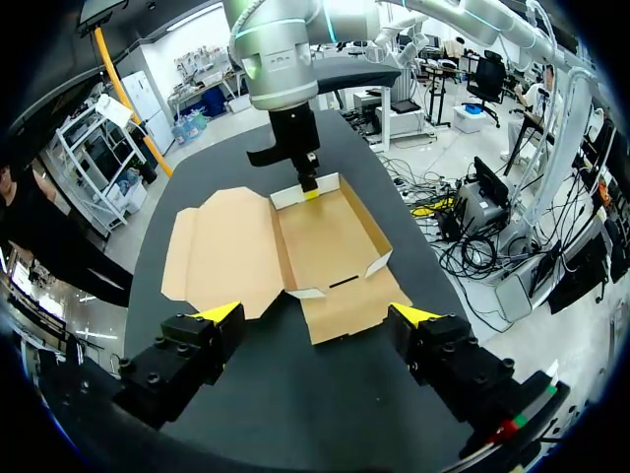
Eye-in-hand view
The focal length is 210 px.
If I drew a straight line from the spot at column 151, row 168 to the spot at column 248, row 396, how long would it be in cm? Answer in a sentence.
I'd say 360.2 cm.
Is it the case that the spot at column 149, row 214 is closer to the camera than the spot at column 161, row 172?
Yes
what's the real distance the spot at column 149, row 214 to the spot at column 354, row 226
[cm] Answer in a sentence.
It's about 266.1 cm.
Which is further off, the spot at column 248, row 396 or the spot at column 151, row 168? Answer in a sentence.
The farther one is the spot at column 151, row 168.
Which is further into the scene, the spot at column 340, row 349 or the spot at column 354, row 226? Answer in a sentence.
It's the spot at column 354, row 226.
How far off is the spot at column 216, row 264 from whoever took this picture in cm? Answer in a sentence.
Its depth is about 27.7 cm.
Report the point-to-point distance between the spot at column 340, row 349 and the spot at column 161, row 172. [cm] Tell me briefly.
356.1 cm
